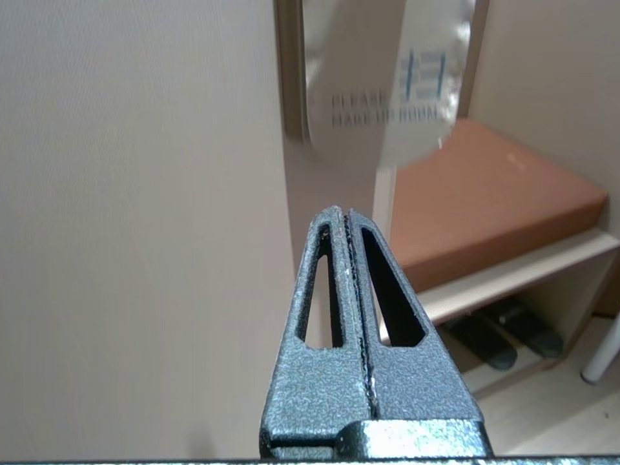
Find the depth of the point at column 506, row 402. 104.5 centimeters
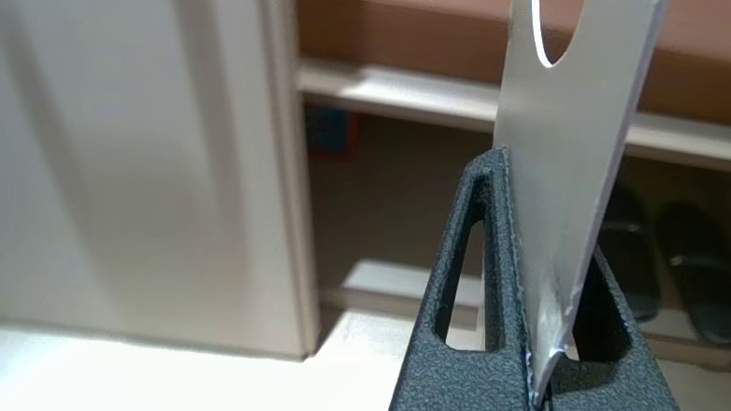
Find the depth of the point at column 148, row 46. 56.5 centimeters
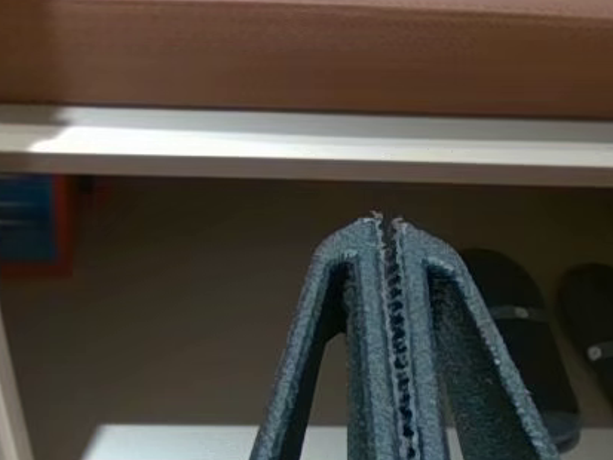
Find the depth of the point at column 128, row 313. 106.3 centimeters
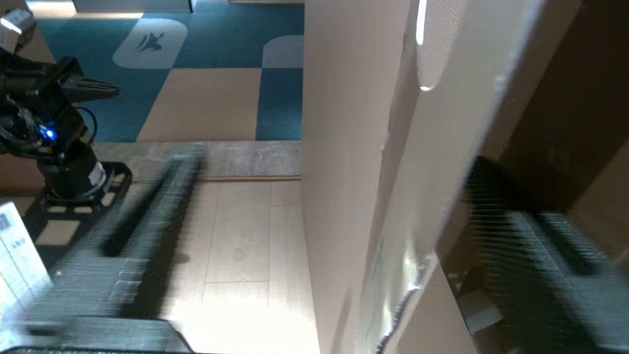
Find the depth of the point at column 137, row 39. 253.6 centimeters
